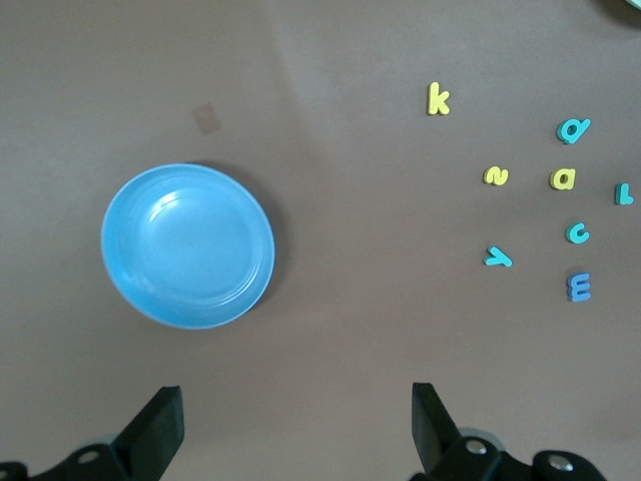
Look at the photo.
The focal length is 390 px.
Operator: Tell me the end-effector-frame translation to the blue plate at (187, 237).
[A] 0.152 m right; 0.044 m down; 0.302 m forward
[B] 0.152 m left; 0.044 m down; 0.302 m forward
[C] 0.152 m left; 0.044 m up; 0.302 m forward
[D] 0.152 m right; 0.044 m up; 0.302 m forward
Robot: [C] 0.152 m left; 0.044 m up; 0.302 m forward
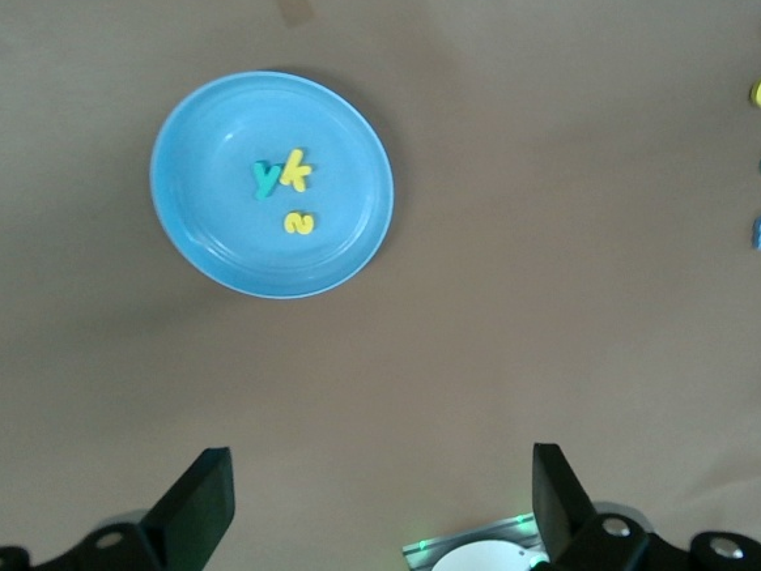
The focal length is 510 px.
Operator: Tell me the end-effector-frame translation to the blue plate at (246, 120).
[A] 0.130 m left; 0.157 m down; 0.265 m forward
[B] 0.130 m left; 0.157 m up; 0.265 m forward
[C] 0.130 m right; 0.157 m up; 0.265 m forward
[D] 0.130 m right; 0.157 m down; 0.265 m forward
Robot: [B] 0.130 m left; 0.157 m up; 0.265 m forward
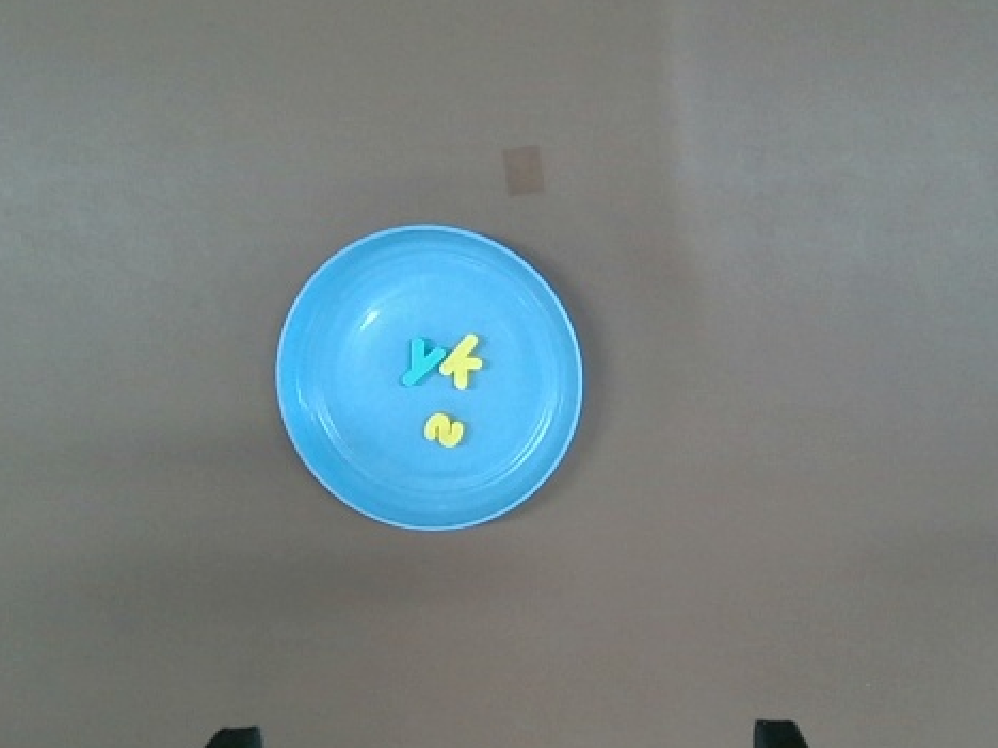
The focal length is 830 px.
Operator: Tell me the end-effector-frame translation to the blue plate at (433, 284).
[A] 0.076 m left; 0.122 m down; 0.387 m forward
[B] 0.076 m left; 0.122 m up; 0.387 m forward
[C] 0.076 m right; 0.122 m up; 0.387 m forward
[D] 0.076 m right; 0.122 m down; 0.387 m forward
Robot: [B] 0.076 m left; 0.122 m up; 0.387 m forward
